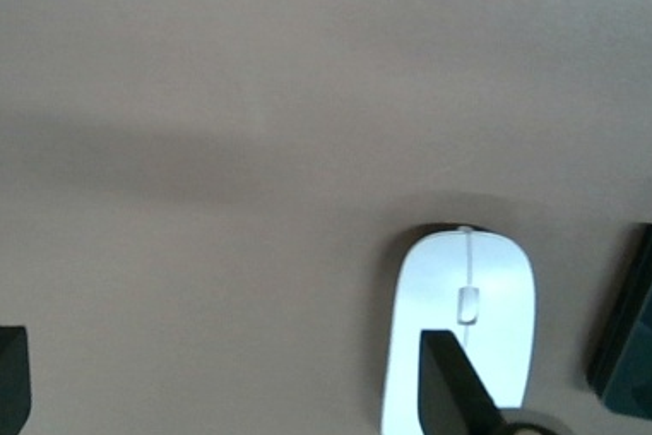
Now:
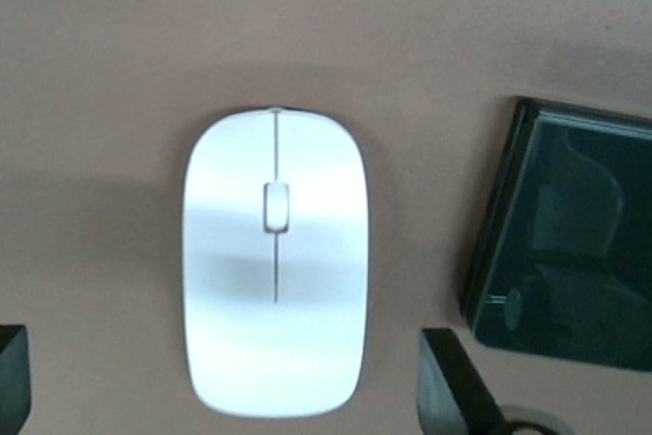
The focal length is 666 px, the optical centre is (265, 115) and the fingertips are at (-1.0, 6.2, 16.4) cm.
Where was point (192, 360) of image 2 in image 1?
[387, 417]
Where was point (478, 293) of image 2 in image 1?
[609, 369]
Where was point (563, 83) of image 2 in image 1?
out of view
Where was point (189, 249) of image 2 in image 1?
[396, 335]
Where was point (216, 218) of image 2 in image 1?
[420, 312]
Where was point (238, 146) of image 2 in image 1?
[440, 259]
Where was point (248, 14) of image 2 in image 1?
[449, 157]
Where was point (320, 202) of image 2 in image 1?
[500, 302]
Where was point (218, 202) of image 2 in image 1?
[422, 301]
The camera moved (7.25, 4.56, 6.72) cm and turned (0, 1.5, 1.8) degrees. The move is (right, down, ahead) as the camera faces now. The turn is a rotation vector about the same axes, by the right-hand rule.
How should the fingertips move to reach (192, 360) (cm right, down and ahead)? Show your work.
Same point in image 1: (387, 417)
Lens distortion: small
Without the rotation = (387, 417) rotated by (0, -1.5, -1.8) degrees = (378, 412)
Parallax in x = 378 - 192 = 186 px
Pixels from centre = 378 - 265 = 113 px
Depth = (focal length * move right - pixels from centre * move ahead) / parallax = (666 * 7.25 - 113 * 6.72) / 186 = (4828.5 - 759.36) / 186 = 4069.14 / 186 = 21.9 cm
Right of the camera = (x - centre x) * depth / focal length = (192 - 265) * 21.9 / 666 = -2.4 cm
Down from the camera = (y - centre y) * depth / focal length = (360 - 115) * 21.9 / 666 = 8.1 cm
Offset = (right, down, depth) - fingertips = (-2.4, 8.1, 21.9) - (-1.0, 6.2, 16.4) = (-1.4, 1.9, 5.5) cm
Between the fingers? no
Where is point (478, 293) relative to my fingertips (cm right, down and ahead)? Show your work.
Same point in image 1: (609, 369)
Lens distortion: small
Without the rotation = (609, 369) rotated by (0, -1.5, -1.8) degrees = (595, 355)
Parallax in x = 595 - 478 = 117 px
Pixels from centre = 595 - 265 = 330 px
Depth = (focal length * move right - pixels from centre * move ahead) / parallax = (666 * 7.25 - 330 * 6.72) / 117 = (4828.5 - 2217.6) / 117 = 2610.9 / 117 = 22.3 cm
Right of the camera = (x - centre x) * depth / focal length = (478 - 265) * 22.3 / 666 = 7.1 cm
Down from the camera = (y - centre y) * depth / focal length = (293 - 115) * 22.3 / 666 = 6.0 cm
Offset = (right, down, depth) - fingertips = (7.1, 6.0, 22.3) - (-1.0, 6.2, 16.4) = (8.1, -0.2, 5.9) cm
Between the fingers? no
